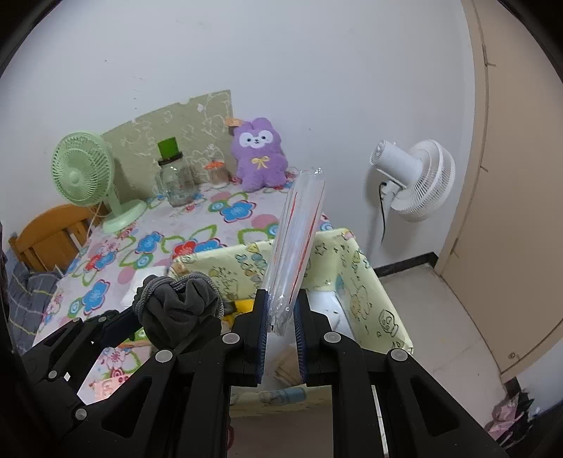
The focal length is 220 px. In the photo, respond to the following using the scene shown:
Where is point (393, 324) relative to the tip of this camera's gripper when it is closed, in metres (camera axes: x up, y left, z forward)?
(-0.025, -0.083, 0.008)

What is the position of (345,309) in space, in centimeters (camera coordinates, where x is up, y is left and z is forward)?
(-7.8, -7.5, 23.4)

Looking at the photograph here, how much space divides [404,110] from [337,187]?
16.13 inches

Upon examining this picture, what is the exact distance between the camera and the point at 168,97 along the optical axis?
0.476m

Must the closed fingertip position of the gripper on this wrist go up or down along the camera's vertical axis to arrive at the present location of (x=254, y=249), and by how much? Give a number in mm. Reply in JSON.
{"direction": "up", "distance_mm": 28}

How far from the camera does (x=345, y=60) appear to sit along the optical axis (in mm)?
478

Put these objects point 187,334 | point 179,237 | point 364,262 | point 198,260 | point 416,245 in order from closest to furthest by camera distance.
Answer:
1. point 187,334
2. point 364,262
3. point 198,260
4. point 179,237
5. point 416,245

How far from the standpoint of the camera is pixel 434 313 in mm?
917

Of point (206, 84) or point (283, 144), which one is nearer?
point (206, 84)

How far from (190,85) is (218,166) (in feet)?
0.907

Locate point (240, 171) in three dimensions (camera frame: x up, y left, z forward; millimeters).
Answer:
(184, 104, 546)

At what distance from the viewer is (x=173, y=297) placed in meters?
0.118

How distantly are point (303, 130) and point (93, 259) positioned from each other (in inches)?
28.10

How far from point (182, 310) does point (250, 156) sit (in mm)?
482

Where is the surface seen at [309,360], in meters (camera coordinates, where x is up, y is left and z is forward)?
(-0.043, -0.011, 0.070)

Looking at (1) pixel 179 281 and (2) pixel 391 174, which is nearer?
(1) pixel 179 281

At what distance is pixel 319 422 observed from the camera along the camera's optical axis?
15.4cm

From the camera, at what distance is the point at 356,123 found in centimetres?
61.7

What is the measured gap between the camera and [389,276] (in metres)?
1.173

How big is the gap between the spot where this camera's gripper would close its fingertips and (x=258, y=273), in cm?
11.0

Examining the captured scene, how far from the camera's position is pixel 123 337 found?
0.366 ft

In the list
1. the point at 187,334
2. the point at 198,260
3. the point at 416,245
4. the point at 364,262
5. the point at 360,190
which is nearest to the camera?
the point at 187,334

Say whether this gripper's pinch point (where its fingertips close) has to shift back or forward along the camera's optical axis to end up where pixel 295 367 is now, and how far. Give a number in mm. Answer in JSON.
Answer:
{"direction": "forward", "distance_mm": 55}

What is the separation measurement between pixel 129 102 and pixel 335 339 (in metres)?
0.770

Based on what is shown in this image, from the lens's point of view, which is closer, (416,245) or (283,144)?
(283,144)

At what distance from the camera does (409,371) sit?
54 millimetres

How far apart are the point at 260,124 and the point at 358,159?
367mm
